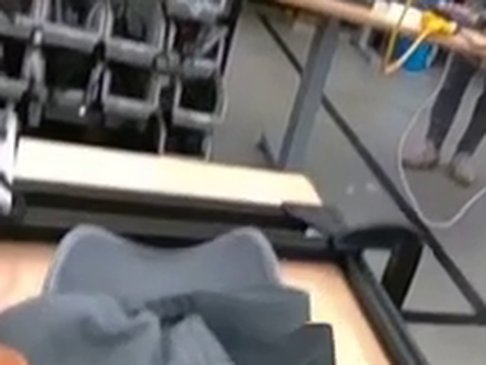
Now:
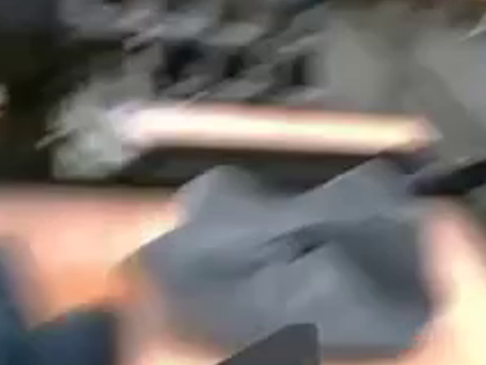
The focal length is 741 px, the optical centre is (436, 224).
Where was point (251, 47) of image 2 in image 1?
[149, 63]
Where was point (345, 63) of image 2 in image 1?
[245, 84]
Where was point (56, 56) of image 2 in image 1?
out of view
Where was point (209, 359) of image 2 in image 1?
out of view
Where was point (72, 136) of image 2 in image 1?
out of view
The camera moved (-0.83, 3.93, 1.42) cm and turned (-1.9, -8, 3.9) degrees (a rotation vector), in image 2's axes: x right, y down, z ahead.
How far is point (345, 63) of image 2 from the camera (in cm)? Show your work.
In image 1: (245, 84)
Lens distortion: small
Without the rotation = (245, 84) rotated by (1.9, 8, -3.9) degrees = (342, 72)
Shift in y = 72 - 63 = 9 px, too small to triangulate
Estimated depth ~ 365.7 cm
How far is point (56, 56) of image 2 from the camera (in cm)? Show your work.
In image 1: out of view, so can't triangulate
Estimated depth ~ 52.3 cm
